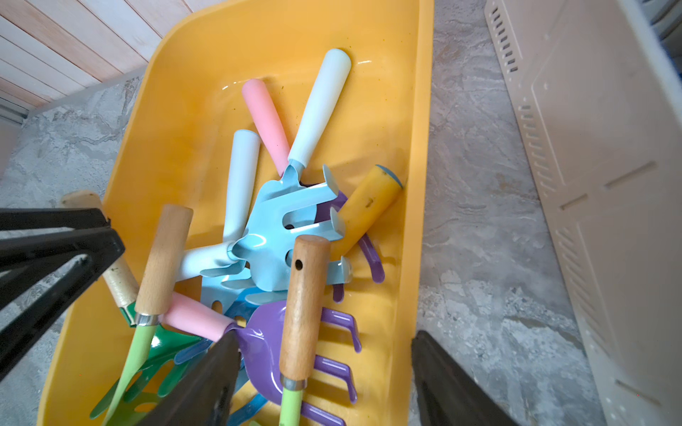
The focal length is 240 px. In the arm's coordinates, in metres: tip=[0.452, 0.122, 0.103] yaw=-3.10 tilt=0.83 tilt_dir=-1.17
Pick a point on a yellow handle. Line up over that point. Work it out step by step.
Yellow handle: pixel (380, 188)
Going straight down, the gripper lands at: (371, 320)
Gap right in the picture ≈ 0.017 m
Gap up in the picture ≈ 0.080 m
Picture right, in the arm's axes = (cos(yaw), sin(yaw)) = (cos(-3.10), sin(-3.10)) = (-0.999, -0.042)
Picture up, in the arm's axes = (-sin(yaw), cos(yaw)) = (0.042, -0.999)
Move = gap right · picture right + gap up · picture up = 0.017 · (-0.999, -0.042) + 0.080 · (0.042, -0.999) = (-0.014, -0.081) m
Goal = tip + move = (0.452, 0.122) + (-0.014, -0.081) = (0.438, 0.041) m
Distance to move = √((-0.014)² + (-0.081)²) = 0.082 m
Lined up before moving (within 0.02 m)? 0.082 ≥ 0.02, so no
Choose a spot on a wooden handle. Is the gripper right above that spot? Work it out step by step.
Wooden handle: pixel (299, 283)
Going straight down, the gripper lands at: (371, 320)
Gap right in the picture ≈ -0.020 m
Gap up in the picture ≈ 0.023 m
Picture right, in the arm's axes = (cos(yaw), sin(yaw)) = (cos(-3.10), sin(-3.10)) = (-0.999, -0.042)
Picture up, in the arm's axes = (-sin(yaw), cos(yaw)) = (0.042, -0.999)
Move = gap right · picture right + gap up · picture up = -0.020 · (-0.999, -0.042) + 0.023 · (0.042, -0.999) = (0.021, -0.022) m
Goal = tip + move = (0.452, 0.122) + (0.021, -0.022) = (0.473, 0.100) m
Distance to move = √(0.021² + (-0.022)²) = 0.030 m
Lined up (within 0.02 m)? 0.030 ≥ 0.02, so no
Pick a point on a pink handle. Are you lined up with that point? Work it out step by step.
Pink handle: pixel (188, 315)
Going straight down, the gripper lands at: (371, 320)
Gap right in the picture ≈ -0.119 m
Gap up in the picture ≈ 0.003 m
Picture right, in the arm's axes = (cos(yaw), sin(yaw)) = (cos(-3.10), sin(-3.10)) = (-0.999, -0.042)
Picture up, in the arm's axes = (-sin(yaw), cos(yaw)) = (0.042, -0.999)
Move = gap right · picture right + gap up · picture up = -0.119 · (-0.999, -0.042) + 0.003 · (0.042, -0.999) = (0.119, 0.002) m
Goal = tip + move = (0.452, 0.122) + (0.119, 0.002) = (0.571, 0.124) m
Distance to move = √(0.119² + 0.002²) = 0.119 m
Lined up (within 0.02 m)? 0.119 ≥ 0.02, so no
